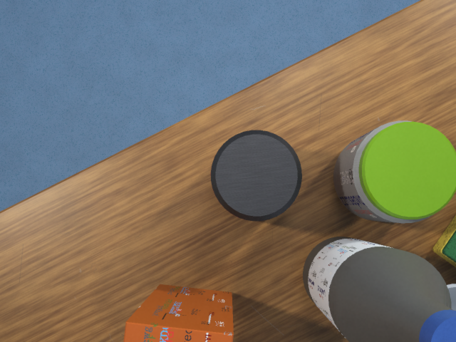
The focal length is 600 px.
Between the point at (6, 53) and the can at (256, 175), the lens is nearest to the can at (256, 175).
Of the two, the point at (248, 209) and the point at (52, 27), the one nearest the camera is the point at (248, 209).
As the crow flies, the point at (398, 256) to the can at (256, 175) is 135 millimetres.
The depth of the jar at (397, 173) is 471 millimetres.
